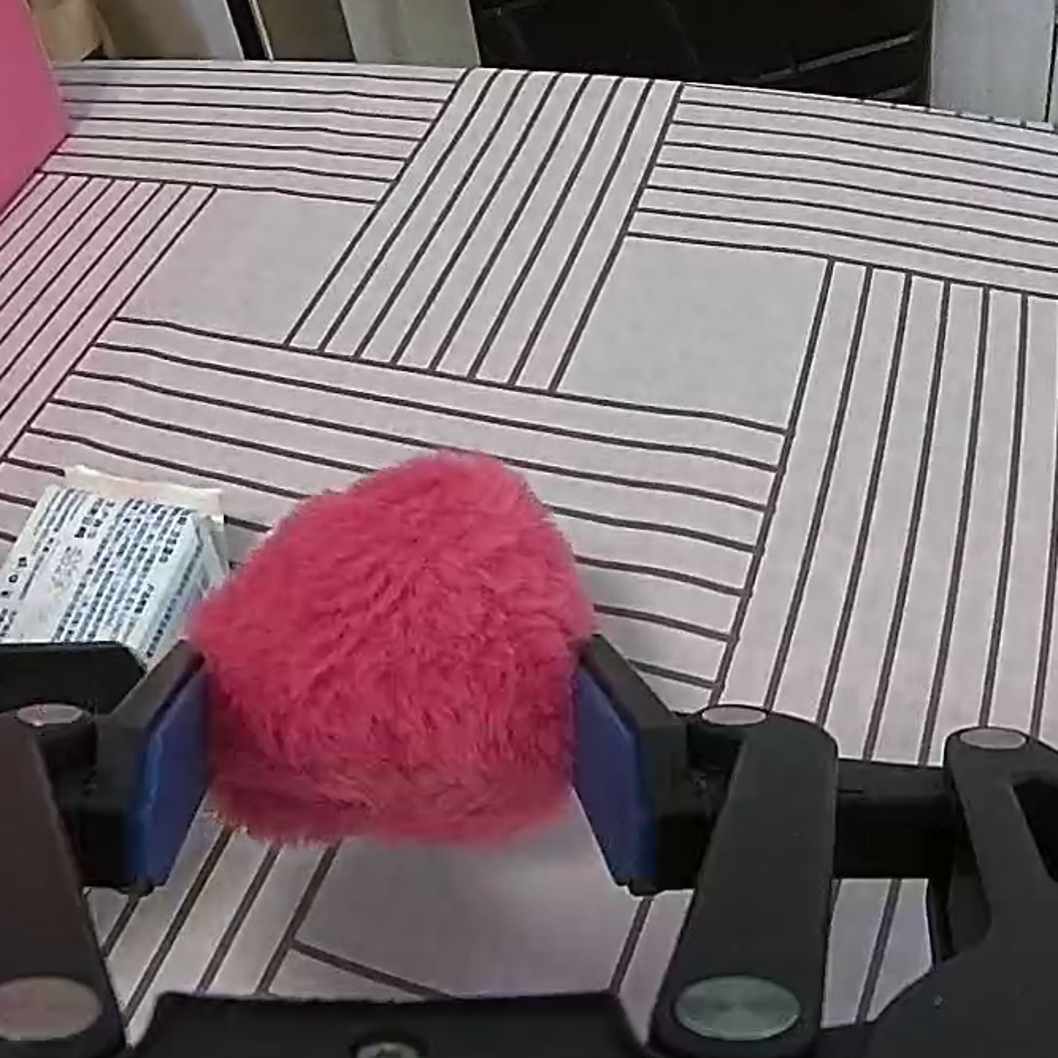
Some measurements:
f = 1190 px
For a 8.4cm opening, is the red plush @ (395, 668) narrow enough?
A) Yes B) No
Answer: A
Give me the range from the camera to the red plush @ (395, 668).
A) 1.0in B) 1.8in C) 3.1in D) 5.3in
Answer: D
